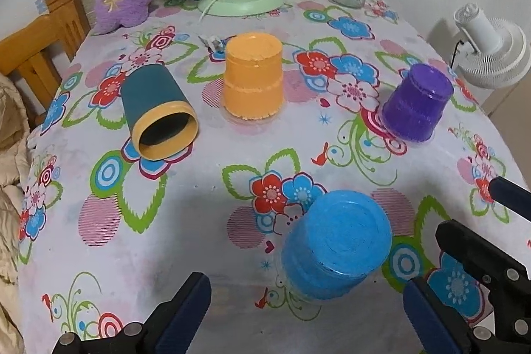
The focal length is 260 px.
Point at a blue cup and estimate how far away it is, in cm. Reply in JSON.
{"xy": [340, 241], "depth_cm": 14.3}
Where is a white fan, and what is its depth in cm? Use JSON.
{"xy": [496, 57], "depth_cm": 53.5}
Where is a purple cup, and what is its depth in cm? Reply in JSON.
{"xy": [413, 109], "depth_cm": 24.8}
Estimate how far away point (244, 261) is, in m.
0.210
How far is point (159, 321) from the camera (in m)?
0.075
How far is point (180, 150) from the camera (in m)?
0.242
